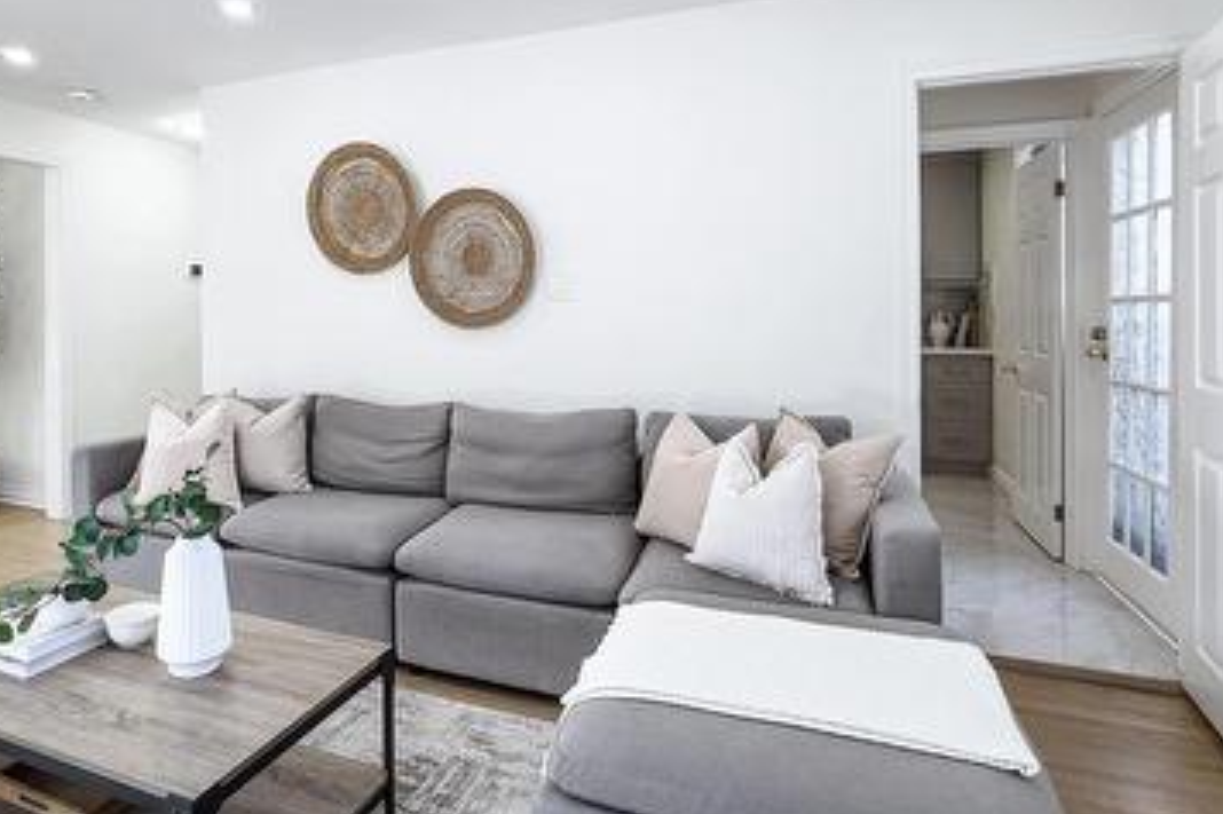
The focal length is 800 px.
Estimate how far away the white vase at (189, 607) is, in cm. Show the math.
Endpoints: (194, 537), (194, 678)
True size ~ 29.6 cm
Apparent size = 678 - 537 = 141 px
Distance = focal length * true size / apparent size = 800 * 29.6 / 141 = 167.9 cm
